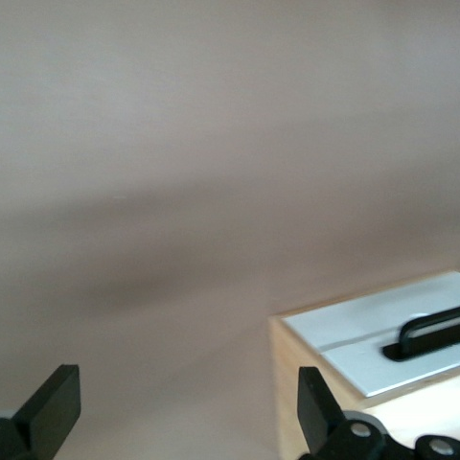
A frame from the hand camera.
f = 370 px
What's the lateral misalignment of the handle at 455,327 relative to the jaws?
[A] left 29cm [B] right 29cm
B
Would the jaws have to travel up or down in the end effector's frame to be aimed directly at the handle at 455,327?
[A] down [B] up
A
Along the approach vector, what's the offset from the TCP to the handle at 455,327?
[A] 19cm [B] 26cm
B
